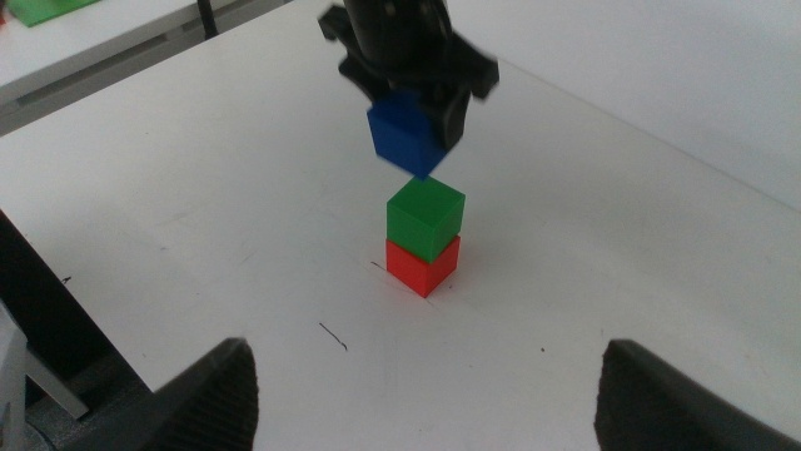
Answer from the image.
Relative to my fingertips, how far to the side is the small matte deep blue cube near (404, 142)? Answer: Left by 0.3 cm
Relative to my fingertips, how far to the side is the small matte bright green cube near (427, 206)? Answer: Right by 1.7 cm
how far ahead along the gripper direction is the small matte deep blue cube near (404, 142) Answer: Around 29.6 cm
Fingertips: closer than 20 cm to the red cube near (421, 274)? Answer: Nope
